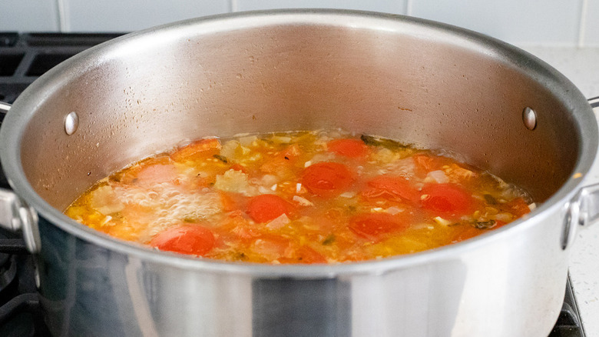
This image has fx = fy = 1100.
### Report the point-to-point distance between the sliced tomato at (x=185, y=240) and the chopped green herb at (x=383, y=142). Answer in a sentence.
That's roughly 15.2 cm.

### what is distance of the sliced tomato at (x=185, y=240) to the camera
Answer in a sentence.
The depth is 55.5 cm.

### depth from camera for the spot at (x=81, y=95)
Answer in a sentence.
The spot at (x=81, y=95) sits about 57.0 cm away.

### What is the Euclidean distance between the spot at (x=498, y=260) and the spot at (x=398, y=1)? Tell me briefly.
roughly 32.6 cm

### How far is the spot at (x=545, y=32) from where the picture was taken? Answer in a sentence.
Its depth is about 73.4 cm.

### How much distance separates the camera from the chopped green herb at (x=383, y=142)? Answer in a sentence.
The chopped green herb at (x=383, y=142) sits about 65.0 cm away.

